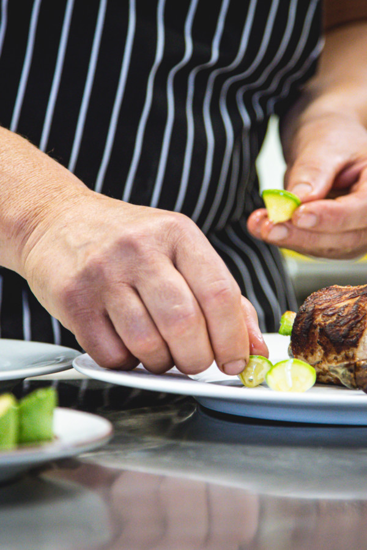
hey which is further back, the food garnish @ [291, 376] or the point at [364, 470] The food garnish @ [291, 376]
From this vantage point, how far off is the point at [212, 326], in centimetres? 52.8 centimetres
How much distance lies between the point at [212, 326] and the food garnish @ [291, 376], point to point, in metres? 0.053 metres
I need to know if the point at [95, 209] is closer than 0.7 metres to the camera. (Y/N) Y
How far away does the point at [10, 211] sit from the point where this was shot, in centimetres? 58.3 centimetres
